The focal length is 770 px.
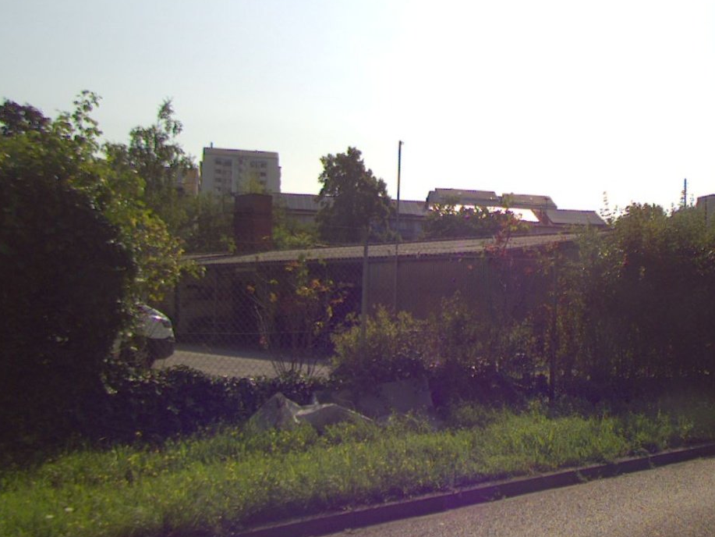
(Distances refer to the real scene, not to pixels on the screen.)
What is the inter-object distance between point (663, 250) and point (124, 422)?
26.0 feet

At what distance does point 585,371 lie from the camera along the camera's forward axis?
1084 centimetres

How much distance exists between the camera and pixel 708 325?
38.3ft

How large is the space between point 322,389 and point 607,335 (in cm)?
479

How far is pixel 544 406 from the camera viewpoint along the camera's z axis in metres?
9.25

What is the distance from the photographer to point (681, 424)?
8.52m

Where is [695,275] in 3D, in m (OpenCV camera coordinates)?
(5.26, 0.09, 11.51)

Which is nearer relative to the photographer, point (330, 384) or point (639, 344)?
point (330, 384)

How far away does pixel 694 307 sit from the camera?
11.6m

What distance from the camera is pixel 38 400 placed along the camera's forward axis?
714cm

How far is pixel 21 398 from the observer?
7070mm

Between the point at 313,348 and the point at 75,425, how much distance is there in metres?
2.81

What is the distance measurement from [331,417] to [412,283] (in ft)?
41.8

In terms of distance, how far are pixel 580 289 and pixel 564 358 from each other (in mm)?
1108

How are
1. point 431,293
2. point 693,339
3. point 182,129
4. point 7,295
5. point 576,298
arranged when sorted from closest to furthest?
point 7,295 → point 576,298 → point 693,339 → point 431,293 → point 182,129

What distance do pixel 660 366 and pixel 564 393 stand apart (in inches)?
85.6

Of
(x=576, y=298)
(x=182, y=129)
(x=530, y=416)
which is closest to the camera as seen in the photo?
(x=530, y=416)

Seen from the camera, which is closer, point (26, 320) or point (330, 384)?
point (26, 320)

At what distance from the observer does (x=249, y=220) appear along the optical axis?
36410 millimetres

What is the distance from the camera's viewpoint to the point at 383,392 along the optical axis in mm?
8929

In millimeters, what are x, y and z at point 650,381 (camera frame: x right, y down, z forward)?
(4601, 1690, 11620)

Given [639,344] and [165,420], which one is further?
[639,344]

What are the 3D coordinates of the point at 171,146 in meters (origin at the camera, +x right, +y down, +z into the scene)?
(-7.16, -4.58, 31.65)
